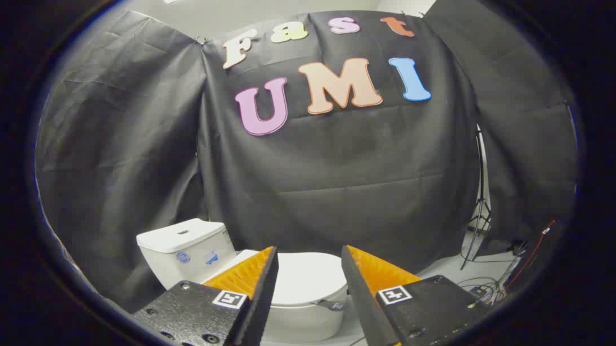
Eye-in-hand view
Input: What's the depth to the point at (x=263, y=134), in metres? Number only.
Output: 0.796
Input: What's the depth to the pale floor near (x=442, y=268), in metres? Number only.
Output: 0.589
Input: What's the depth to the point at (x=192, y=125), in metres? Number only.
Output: 0.826
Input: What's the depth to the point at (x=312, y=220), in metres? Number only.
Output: 0.744
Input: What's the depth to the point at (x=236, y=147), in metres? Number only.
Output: 0.820
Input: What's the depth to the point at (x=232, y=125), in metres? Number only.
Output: 0.827
